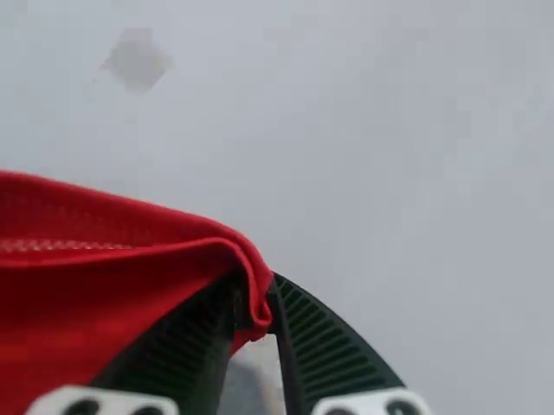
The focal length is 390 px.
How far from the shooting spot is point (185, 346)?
0.312 feet

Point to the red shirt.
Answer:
(96,277)

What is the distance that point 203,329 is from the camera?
103mm

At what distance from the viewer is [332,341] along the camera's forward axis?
9.6cm

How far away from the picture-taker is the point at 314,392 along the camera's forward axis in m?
0.08

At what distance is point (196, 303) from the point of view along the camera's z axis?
11.2 centimetres

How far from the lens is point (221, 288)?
12.2 cm

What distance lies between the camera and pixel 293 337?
0.10m
